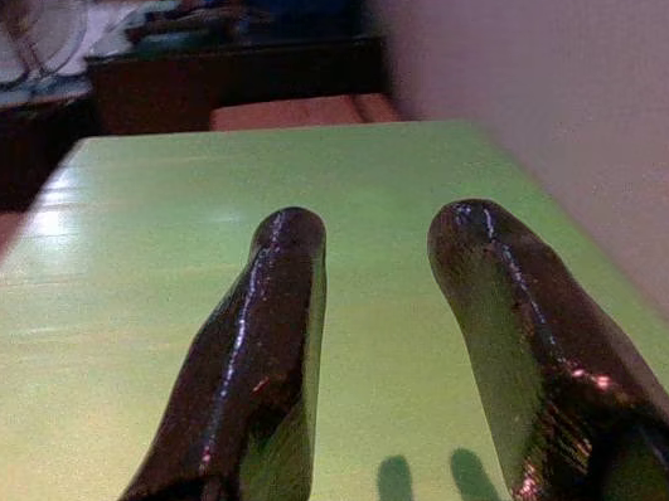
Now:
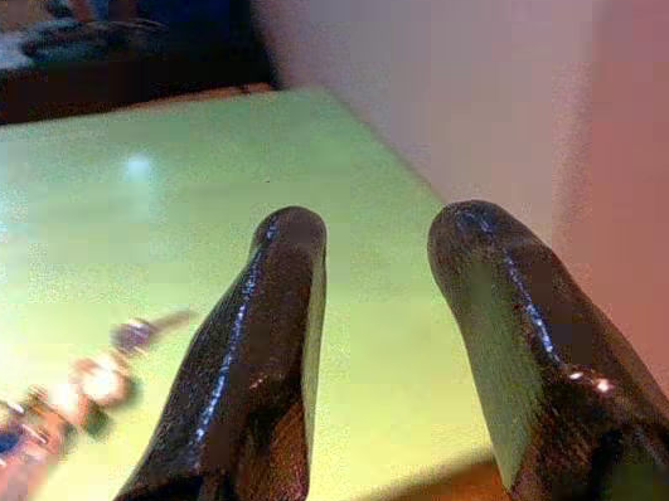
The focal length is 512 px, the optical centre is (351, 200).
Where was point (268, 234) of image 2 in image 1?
on the gripper
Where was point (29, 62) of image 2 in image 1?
[131, 50]
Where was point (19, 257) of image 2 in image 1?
[111, 348]
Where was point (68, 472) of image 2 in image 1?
out of view
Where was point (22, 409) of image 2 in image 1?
out of view
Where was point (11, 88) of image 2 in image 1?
[111, 76]
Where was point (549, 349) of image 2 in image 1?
on the gripper
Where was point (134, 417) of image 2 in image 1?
out of view
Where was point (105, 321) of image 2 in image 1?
out of view
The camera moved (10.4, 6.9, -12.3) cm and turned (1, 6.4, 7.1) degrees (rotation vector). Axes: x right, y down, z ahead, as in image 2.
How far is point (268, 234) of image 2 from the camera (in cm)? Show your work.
Same point in image 1: it moves with the camera, so can't triangulate
Depth by eye ≈ 8.7 cm
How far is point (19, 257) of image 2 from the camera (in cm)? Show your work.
Same point in image 1: (111, 348)
Lens distortion: small
With the camera's turn undone = (111, 348) rotated by (-1, -6.4, -7.1) degrees = (58, 401)
Parallax in y = 401 − 257 = 144 px
Pixels from centre = 401 − 200 = 201 px
Depth = (focal length × move down − pixels from centre × move ahead) ÷ parallax = (512 × 6.9 − 201 × (-12.3)) ÷ 144 = (3532.8 − (-2472.3)) ÷ 144 = 6005.1 ÷ 144 = 41.7 cm
